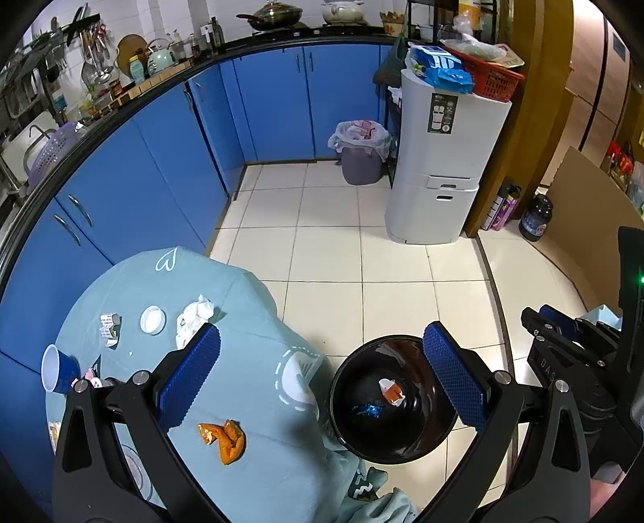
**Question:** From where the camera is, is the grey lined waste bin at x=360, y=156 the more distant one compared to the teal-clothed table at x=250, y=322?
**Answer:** yes

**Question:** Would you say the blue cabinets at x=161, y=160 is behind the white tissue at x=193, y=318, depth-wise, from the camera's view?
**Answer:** yes

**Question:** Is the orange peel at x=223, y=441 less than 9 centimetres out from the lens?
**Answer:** no

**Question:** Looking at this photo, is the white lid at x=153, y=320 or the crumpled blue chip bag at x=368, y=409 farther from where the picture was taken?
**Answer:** the crumpled blue chip bag

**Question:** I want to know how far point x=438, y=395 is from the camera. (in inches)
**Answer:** 16.0 inches

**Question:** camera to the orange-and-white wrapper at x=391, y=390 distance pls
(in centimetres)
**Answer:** 52.8 centimetres

